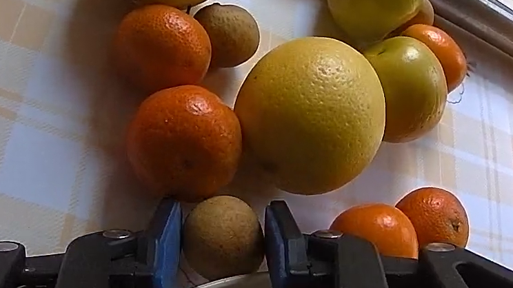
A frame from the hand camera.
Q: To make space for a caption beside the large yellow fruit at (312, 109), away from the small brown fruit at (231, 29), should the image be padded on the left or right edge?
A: Right
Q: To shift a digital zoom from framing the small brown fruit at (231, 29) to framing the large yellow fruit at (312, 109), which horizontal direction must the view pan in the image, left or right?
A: Right
